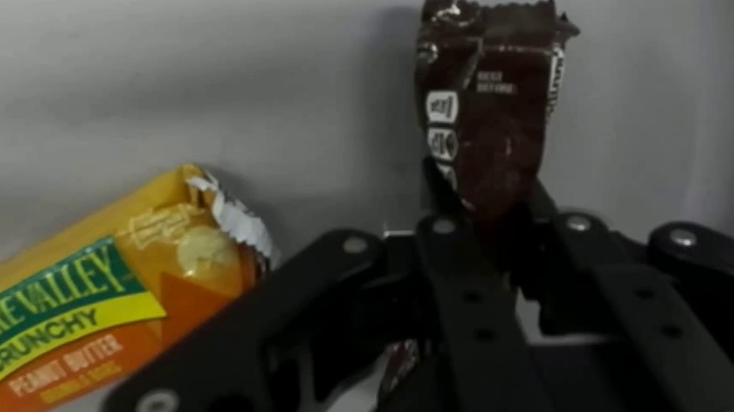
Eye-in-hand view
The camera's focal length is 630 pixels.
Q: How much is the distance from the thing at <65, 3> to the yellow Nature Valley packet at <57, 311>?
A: Around 76 millimeters.
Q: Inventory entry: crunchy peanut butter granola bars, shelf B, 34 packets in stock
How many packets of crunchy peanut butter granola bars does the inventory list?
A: 34 packets
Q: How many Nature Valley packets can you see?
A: Just one
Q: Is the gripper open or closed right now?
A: It looks closed around a dark brown wrapper.
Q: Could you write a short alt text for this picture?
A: A black robot gripper at a dark brown snack wrapper, with a yellow and orange peanut butter granola bar packet lying nearby.
